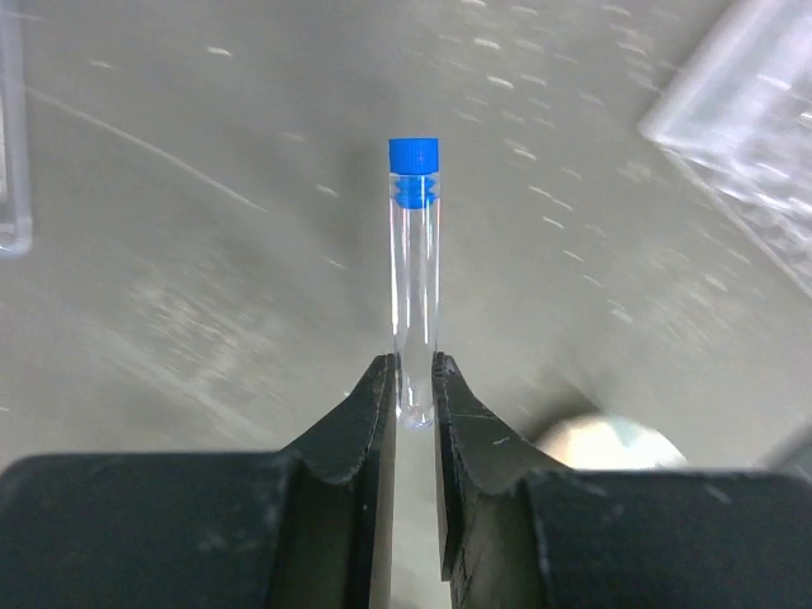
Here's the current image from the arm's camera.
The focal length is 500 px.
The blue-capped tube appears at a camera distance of 4.7 inches.
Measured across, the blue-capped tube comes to 0.5 inches.
